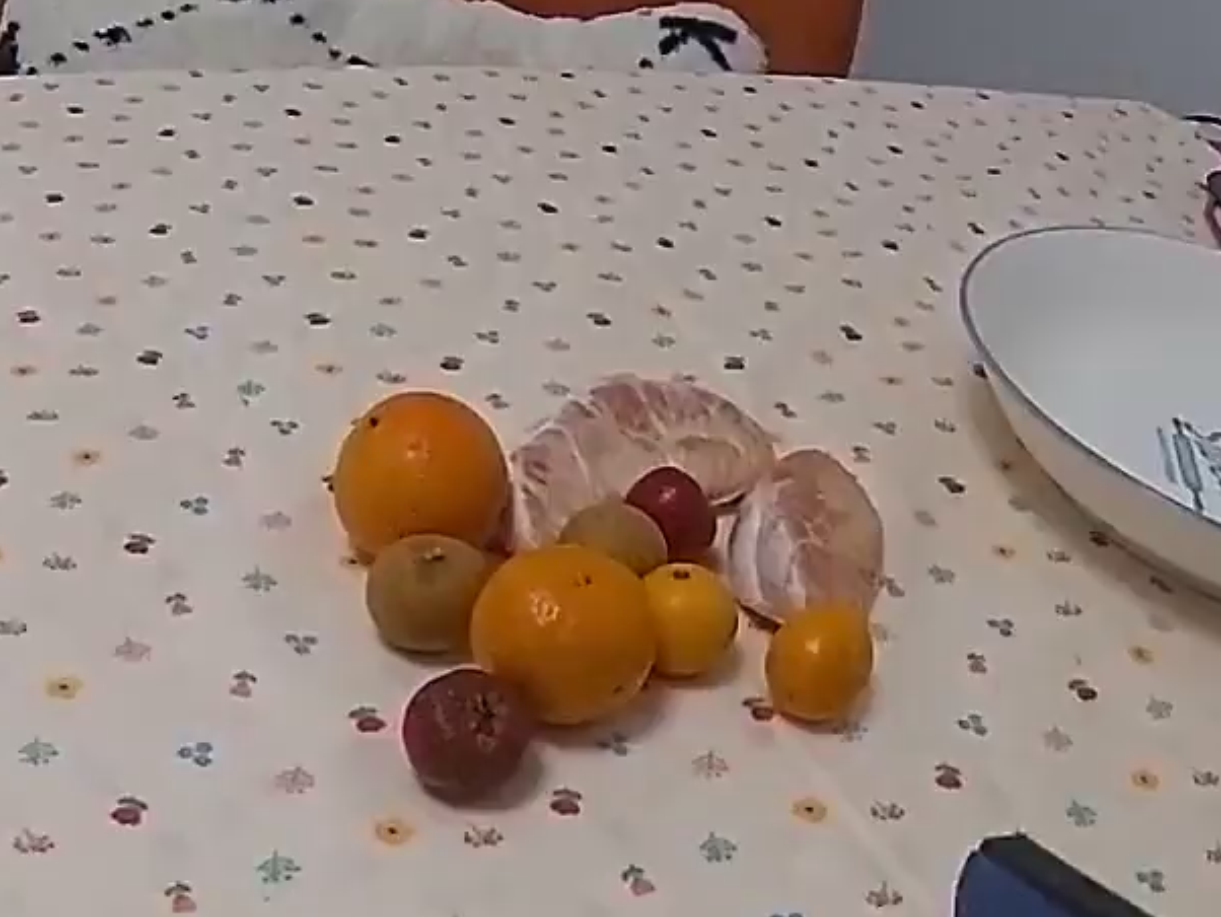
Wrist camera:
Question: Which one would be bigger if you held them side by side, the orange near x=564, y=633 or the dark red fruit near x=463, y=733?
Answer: The orange

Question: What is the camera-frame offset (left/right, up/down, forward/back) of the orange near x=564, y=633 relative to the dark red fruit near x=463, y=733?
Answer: Right by 21 millimeters, up by 19 millimeters, forward by 14 millimeters

